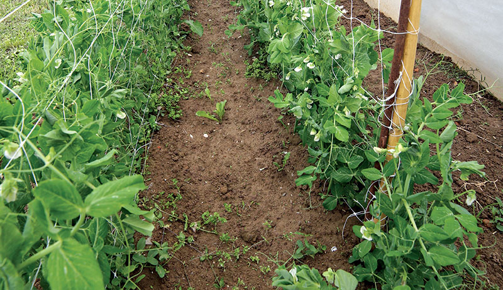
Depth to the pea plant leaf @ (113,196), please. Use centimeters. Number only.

52

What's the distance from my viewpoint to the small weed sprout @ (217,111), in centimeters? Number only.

141

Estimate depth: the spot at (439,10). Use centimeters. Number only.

146

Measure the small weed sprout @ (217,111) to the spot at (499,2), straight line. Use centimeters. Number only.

79

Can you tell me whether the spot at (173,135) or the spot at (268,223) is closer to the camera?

spot at (268,223)

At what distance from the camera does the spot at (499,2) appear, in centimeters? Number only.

121

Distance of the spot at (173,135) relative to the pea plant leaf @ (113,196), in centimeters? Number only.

85

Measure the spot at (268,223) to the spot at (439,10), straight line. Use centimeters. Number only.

86

